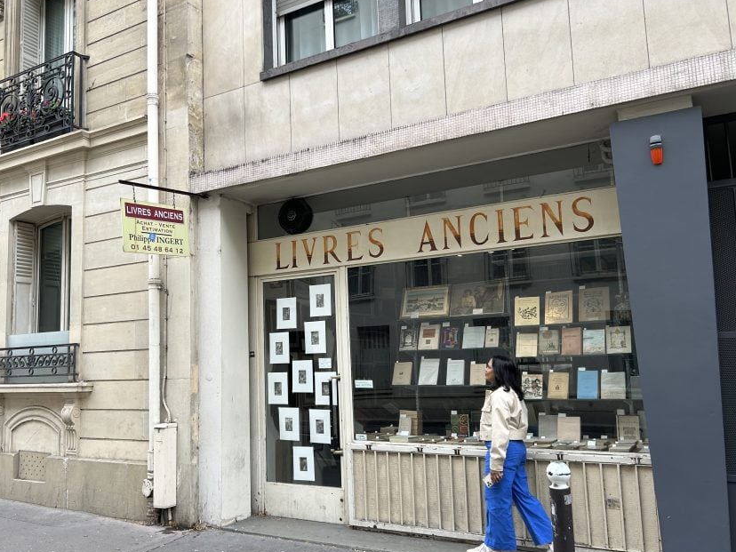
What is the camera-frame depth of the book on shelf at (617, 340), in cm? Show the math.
Edges: (619, 326), (619, 354)
Actual size parallel to the image plane ≈ 24.1 cm
Apparent size = 354 - 326 = 28 px
Focal length ≈ 680 px
Distance = focal length × actual size / apparent size = 680 × 24.1 / 28 = 585.3 cm
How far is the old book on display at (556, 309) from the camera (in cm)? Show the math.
Edges: (558, 291), (558, 324)
Actual size parallel to the image plane ≈ 29.9 cm
Apparent size = 324 - 291 = 33 px
Distance = focal length × actual size / apparent size = 680 × 29.9 / 33 = 616.1 cm
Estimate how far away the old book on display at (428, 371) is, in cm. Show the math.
Edges: (428, 358), (428, 385)
Actual size parallel to the image plane ≈ 27.4 cm
Apparent size = 385 - 358 = 27 px
Distance = focal length × actual size / apparent size = 680 × 27.4 / 27 = 690.1 cm
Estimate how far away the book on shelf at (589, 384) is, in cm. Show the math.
Edges: (587, 369), (587, 399)
Actual size parallel to the image plane ≈ 26.2 cm
Apparent size = 399 - 369 = 30 px
Distance = focal length × actual size / apparent size = 680 × 26.2 / 30 = 593.9 cm
